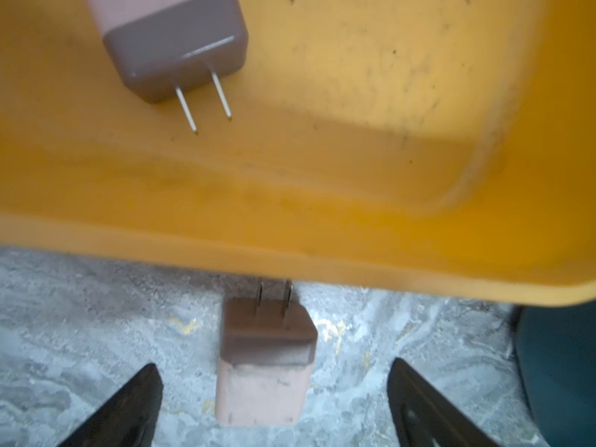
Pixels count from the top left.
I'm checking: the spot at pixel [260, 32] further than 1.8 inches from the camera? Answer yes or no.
yes

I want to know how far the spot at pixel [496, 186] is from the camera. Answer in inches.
~4.8 inches

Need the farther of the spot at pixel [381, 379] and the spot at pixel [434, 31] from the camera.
the spot at pixel [381, 379]

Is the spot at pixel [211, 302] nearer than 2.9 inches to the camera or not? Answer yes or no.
no

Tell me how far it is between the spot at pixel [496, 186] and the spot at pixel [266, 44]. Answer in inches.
~4.6 inches

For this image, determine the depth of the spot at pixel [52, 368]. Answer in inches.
~4.0 inches

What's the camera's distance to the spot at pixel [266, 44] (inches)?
~3.9 inches

